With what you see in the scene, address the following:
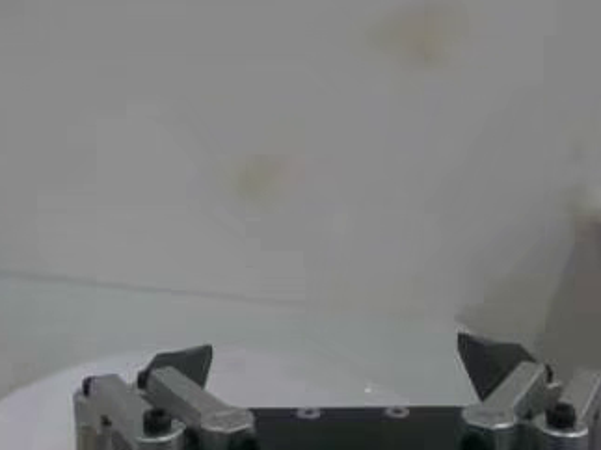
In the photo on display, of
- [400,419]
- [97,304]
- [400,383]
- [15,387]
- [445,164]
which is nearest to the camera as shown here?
[400,419]

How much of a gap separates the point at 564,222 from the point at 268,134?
1.206 feet

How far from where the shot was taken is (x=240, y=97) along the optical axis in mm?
672

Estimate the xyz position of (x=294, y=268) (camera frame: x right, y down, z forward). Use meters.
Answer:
(-0.006, 0.050, 0.712)

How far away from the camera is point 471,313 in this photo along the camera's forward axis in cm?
74.0

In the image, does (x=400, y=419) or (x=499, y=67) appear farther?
(x=499, y=67)

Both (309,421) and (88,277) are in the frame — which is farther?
(88,277)

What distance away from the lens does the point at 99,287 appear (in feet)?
2.246

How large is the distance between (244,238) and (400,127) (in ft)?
0.714

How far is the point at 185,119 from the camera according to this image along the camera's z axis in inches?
26.45

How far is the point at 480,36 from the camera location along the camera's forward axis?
67.9 centimetres

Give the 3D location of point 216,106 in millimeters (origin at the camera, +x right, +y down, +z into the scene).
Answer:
(-92, -130, 672)

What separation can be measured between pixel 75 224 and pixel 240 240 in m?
0.184

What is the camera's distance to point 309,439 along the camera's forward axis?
0.152 metres

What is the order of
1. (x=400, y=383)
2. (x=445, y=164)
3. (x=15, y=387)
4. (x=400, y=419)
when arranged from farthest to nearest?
(x=445, y=164), (x=400, y=383), (x=15, y=387), (x=400, y=419)

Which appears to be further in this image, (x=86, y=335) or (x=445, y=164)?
(x=445, y=164)

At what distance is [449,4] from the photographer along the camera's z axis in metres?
0.670

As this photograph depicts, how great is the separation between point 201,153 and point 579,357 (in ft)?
1.730

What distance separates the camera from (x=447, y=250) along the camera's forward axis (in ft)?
2.370

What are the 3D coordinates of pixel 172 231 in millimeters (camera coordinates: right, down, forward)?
(-144, 7, 693)

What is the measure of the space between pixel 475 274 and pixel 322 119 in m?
0.259

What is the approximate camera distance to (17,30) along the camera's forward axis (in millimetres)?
644

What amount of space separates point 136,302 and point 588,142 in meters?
0.546
